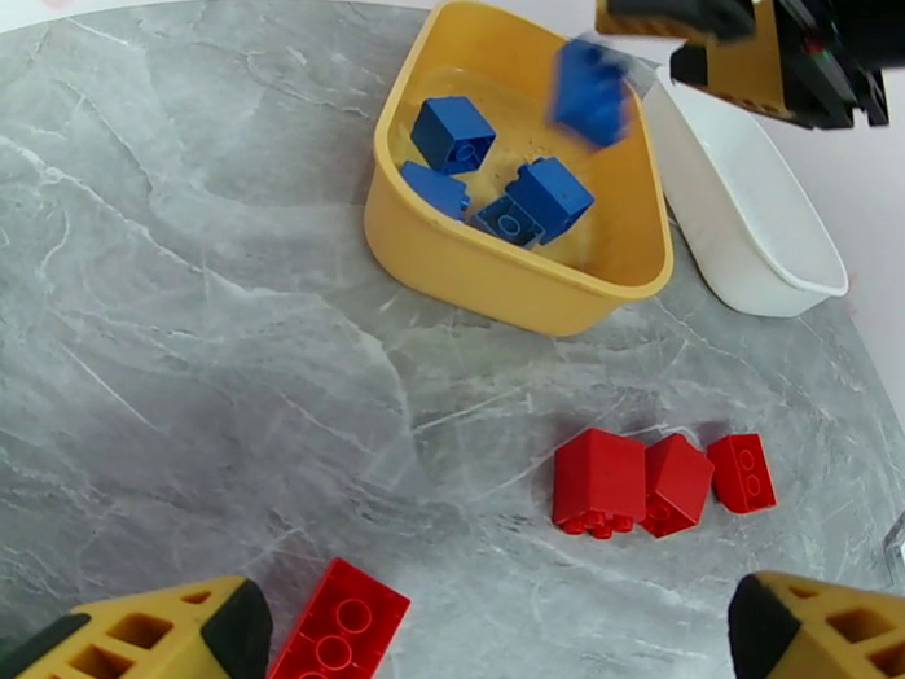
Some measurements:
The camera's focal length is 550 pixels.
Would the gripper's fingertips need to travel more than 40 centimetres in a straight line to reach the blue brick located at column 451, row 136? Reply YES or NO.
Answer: NO
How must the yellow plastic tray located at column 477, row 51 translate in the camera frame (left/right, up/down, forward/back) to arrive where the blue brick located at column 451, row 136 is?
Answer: left: 1.0 centimetres, down: 10.3 centimetres, back: 7.3 centimetres
